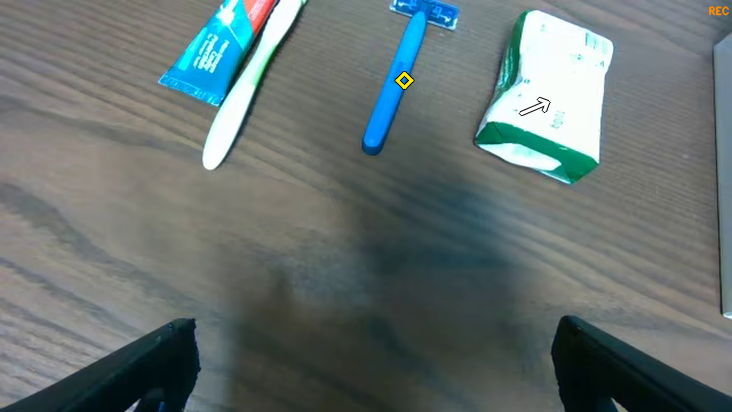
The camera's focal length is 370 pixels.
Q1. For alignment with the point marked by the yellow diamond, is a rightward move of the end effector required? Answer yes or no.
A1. Yes

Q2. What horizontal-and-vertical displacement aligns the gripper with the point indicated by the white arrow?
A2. 8.7cm to the right, then 3.9cm up

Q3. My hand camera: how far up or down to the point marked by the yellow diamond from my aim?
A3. 4.4cm up

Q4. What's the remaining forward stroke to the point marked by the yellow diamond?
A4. 14.6cm

